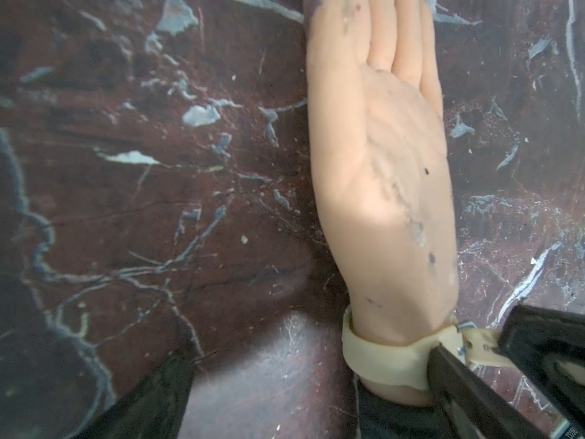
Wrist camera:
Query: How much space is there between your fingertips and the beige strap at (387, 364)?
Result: The separation between the fingertips and the beige strap at (387, 364) measures 32mm.
